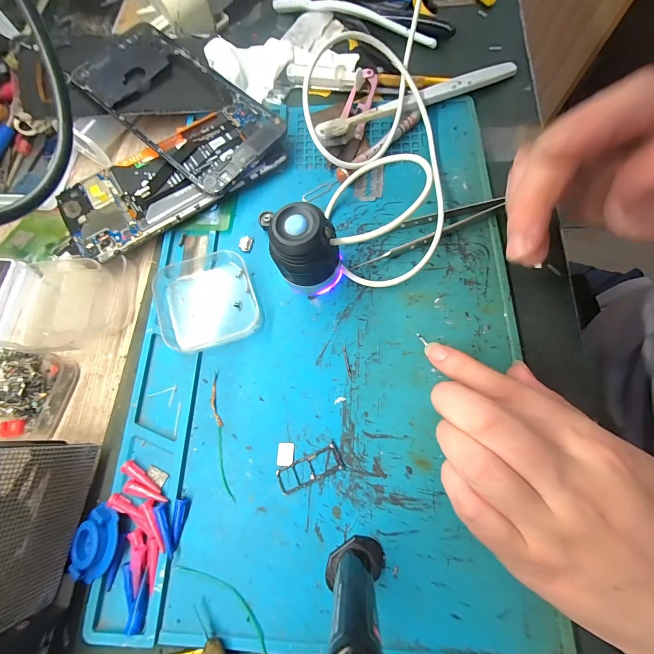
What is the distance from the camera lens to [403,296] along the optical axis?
207mm

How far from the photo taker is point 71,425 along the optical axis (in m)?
0.200

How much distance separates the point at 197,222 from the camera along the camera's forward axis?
233 mm

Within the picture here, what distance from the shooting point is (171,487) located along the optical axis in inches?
6.95

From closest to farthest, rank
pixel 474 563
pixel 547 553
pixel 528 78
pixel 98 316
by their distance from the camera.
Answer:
1. pixel 547 553
2. pixel 474 563
3. pixel 98 316
4. pixel 528 78

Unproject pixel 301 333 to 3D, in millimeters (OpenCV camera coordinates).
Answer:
(-17, 5, 204)

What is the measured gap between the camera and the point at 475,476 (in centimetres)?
12.8

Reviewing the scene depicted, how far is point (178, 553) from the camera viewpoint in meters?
0.168

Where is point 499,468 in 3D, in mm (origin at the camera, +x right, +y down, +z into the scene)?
(73, 60, 127)

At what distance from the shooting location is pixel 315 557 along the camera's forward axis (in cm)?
16.4

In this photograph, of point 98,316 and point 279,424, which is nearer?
point 279,424

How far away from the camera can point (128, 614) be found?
160 mm

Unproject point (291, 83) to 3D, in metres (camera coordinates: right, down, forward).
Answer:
(-0.033, -0.222, 0.275)

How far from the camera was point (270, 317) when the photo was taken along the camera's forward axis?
0.684 feet

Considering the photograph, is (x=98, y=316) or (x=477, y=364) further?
(x=98, y=316)

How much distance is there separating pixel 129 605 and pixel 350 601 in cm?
13.2

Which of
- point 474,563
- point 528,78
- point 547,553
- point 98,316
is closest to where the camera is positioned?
point 547,553

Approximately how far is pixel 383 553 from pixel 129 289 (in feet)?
0.806

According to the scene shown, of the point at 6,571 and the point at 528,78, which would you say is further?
the point at 528,78

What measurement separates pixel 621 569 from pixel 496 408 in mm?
75

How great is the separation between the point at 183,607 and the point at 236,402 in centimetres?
10.8

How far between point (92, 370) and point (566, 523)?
0.926 feet

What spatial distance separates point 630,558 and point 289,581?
153 mm
